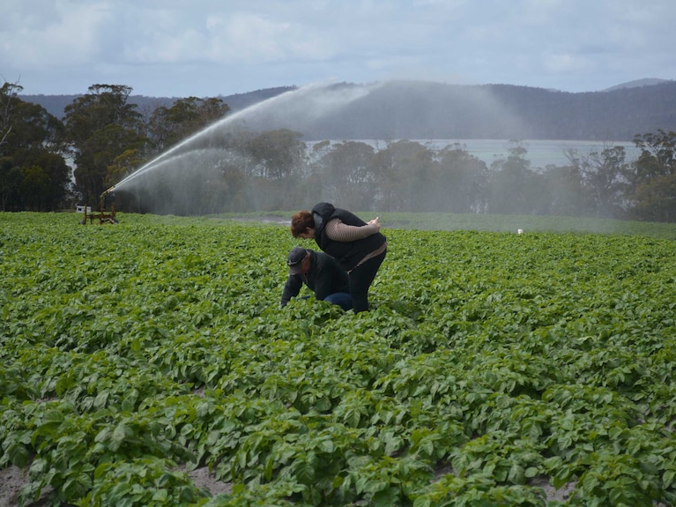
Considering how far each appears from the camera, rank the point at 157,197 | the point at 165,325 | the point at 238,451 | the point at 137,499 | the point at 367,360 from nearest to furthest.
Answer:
the point at 137,499 → the point at 238,451 → the point at 367,360 → the point at 165,325 → the point at 157,197

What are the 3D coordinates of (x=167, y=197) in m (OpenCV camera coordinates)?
(-14.17, -4.63, 61.04)

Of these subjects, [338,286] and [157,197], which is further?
[157,197]

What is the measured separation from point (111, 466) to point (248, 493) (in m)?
1.03

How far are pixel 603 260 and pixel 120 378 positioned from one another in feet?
39.4

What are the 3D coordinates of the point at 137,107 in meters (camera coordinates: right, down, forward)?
(-20.16, -14.68, 73.55)

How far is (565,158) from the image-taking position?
66.3 meters

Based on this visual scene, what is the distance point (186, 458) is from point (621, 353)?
4.00m

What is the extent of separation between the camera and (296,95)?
26378 mm

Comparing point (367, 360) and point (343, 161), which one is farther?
point (343, 161)

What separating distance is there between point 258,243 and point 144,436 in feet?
45.7

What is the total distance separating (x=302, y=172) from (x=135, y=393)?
60149 mm

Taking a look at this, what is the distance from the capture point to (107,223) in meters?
32.8

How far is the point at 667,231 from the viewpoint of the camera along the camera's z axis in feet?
131

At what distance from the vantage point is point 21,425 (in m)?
5.23

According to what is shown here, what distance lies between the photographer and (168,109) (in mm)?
68060

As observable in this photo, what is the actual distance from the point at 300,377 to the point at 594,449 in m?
2.36

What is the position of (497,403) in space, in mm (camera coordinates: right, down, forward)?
(1202, 1129, 5490)

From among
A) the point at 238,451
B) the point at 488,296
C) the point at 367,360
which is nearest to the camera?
the point at 238,451

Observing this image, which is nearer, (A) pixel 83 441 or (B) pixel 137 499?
(B) pixel 137 499

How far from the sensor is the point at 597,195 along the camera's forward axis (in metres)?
58.1

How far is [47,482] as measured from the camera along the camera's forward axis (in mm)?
4548

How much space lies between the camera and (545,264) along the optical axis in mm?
14812
